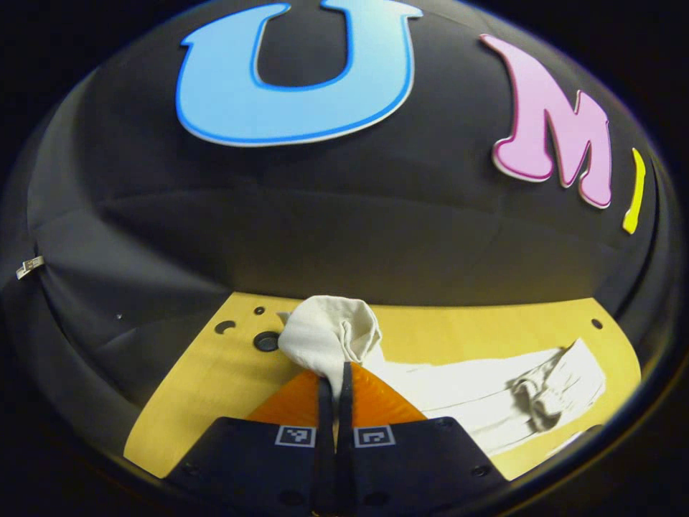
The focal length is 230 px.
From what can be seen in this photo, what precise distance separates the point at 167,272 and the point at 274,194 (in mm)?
320

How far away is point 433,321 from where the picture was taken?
1.306ft

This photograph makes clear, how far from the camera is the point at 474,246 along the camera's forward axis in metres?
0.29

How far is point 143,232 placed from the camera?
0.30 metres

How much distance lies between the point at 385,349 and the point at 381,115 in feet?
1.18

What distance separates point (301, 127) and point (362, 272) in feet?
0.79

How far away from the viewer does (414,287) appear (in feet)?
1.21

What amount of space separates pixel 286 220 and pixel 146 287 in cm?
37.6

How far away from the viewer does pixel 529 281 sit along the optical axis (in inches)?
13.35

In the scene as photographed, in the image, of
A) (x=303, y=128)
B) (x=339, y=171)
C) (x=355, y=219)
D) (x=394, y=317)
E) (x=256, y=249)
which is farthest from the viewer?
(x=394, y=317)

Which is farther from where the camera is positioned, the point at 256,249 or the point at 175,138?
the point at 256,249

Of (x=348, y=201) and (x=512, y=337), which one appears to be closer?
(x=348, y=201)

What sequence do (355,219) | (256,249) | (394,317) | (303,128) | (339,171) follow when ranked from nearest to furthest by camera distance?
(303,128) → (339,171) → (355,219) → (256,249) → (394,317)

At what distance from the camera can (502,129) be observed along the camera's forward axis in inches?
6.83

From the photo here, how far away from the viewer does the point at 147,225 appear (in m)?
0.29

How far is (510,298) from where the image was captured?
15.01 inches

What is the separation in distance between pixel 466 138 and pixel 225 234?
0.34 metres

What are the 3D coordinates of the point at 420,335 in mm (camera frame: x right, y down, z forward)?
(133, 152, 365)

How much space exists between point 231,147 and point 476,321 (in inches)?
20.45

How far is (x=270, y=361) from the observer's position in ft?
1.01

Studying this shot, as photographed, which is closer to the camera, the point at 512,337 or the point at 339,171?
the point at 339,171

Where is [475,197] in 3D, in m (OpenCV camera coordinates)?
(0.161, -0.085, 0.241)

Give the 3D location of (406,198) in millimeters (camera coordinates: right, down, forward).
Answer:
(72, -79, 251)
